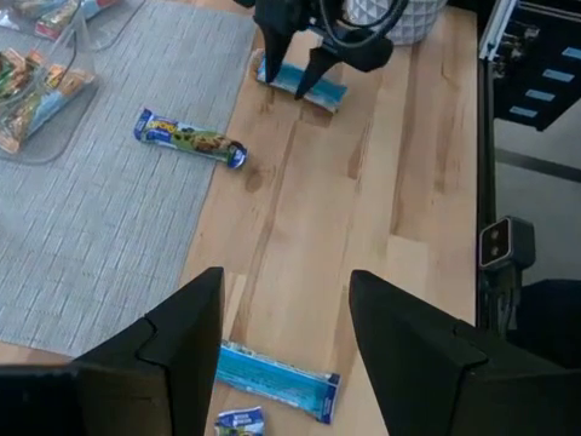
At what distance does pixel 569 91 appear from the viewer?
63.1cm

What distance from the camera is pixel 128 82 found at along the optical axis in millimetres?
477

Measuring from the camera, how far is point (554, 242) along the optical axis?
1.440 m

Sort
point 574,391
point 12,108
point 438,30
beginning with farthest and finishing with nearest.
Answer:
point 438,30 > point 12,108 > point 574,391

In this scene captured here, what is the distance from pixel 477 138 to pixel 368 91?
0.491ft

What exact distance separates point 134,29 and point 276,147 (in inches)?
10.59

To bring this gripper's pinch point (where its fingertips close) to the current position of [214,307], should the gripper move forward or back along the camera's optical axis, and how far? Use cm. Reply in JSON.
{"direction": "back", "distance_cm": 2.4}

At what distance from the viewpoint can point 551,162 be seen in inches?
63.04

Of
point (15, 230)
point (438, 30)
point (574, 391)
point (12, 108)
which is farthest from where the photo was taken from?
point (438, 30)

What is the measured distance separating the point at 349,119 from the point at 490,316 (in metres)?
0.272

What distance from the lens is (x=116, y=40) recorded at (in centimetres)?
50.6

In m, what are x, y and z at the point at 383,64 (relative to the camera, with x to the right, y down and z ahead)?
(0.095, -0.159, 0.416)

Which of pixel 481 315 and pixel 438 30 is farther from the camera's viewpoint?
pixel 438 30

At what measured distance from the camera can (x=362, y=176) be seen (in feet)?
1.520

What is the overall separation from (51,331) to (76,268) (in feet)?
0.203

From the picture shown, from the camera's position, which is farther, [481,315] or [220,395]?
[481,315]

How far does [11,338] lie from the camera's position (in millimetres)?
327

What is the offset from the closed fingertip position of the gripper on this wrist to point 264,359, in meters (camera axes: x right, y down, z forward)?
(-0.024, 0.104, 0.233)

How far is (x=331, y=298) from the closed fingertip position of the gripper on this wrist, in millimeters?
290

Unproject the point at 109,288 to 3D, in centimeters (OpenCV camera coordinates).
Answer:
(-17.4, 6.8, 36.1)

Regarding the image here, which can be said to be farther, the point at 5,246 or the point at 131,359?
the point at 5,246

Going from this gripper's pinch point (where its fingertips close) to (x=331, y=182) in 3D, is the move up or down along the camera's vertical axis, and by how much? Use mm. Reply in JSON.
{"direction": "up", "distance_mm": 61}

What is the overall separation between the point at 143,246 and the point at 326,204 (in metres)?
0.200

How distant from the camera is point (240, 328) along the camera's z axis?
36.4 centimetres

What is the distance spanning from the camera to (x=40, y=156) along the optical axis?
0.412 meters

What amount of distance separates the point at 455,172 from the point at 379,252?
0.152 m

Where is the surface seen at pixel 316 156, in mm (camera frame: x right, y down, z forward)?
(29, -72, 467)
